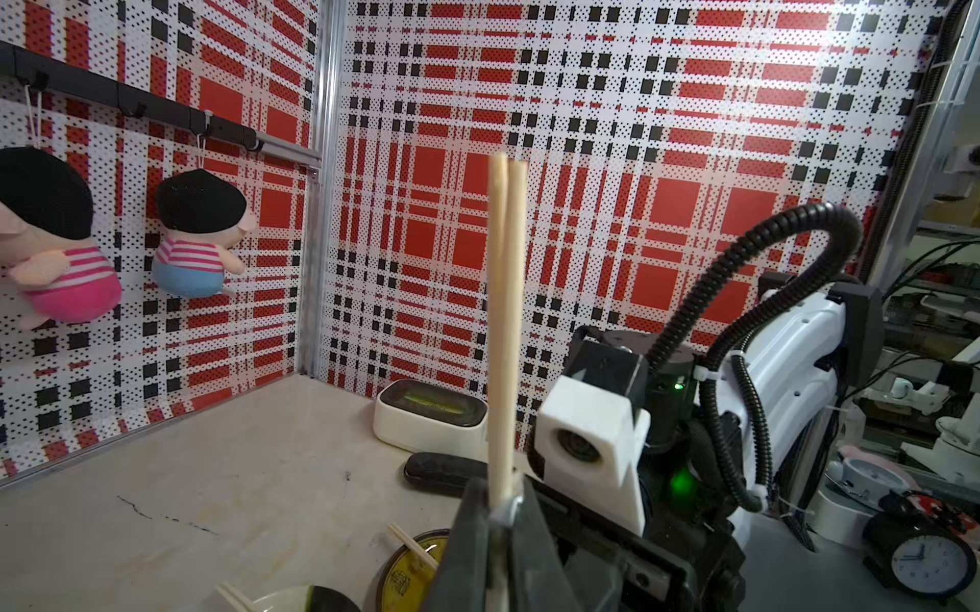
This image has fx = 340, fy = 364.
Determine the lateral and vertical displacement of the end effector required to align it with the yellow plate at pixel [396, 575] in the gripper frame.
Left by 10.8 cm, then down by 32.8 cm.
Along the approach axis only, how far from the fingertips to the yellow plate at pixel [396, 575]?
14.6 cm.
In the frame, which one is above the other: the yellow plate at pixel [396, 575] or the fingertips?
The fingertips.
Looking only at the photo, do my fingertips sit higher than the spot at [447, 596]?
Yes.
